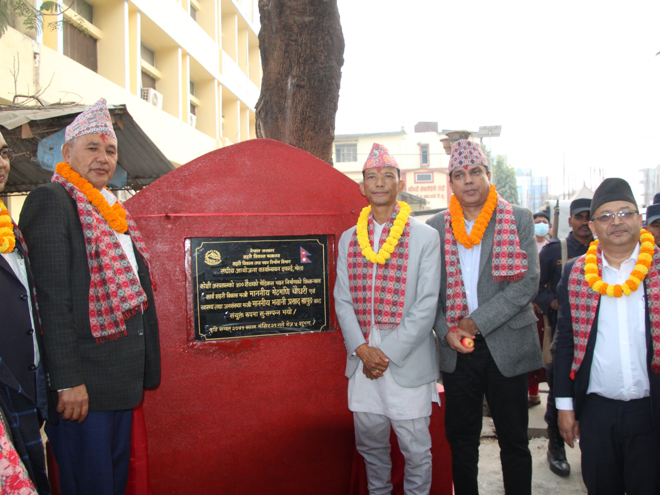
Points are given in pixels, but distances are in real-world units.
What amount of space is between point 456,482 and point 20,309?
2.35m

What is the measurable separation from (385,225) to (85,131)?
5.34ft

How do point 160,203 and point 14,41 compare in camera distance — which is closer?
point 160,203

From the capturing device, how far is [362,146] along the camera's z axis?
3171 centimetres

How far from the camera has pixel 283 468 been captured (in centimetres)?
285

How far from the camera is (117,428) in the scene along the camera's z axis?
7.42 ft

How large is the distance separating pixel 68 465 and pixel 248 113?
58.5 ft

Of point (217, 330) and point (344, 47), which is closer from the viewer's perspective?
point (217, 330)

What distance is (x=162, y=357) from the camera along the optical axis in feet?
8.72

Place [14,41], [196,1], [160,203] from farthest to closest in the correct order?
[196,1] → [14,41] → [160,203]

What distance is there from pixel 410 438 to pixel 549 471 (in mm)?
1665

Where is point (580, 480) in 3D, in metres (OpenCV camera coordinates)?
(1.81, 1.68, 3.28)

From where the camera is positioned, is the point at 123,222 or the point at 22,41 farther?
the point at 22,41

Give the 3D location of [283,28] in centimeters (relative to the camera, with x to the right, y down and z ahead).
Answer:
(-38, -181, 382)

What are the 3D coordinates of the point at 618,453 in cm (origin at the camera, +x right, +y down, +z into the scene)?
(136, 97, 213)

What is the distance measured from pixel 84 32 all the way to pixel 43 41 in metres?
3.39

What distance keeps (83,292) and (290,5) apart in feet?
9.43

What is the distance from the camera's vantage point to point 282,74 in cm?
387

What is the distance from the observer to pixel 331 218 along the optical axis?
2952mm

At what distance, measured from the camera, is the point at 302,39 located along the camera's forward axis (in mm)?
3830

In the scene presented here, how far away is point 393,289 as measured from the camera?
2.54 m

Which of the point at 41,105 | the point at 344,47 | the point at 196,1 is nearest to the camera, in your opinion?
the point at 344,47

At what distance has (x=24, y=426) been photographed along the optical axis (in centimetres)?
173
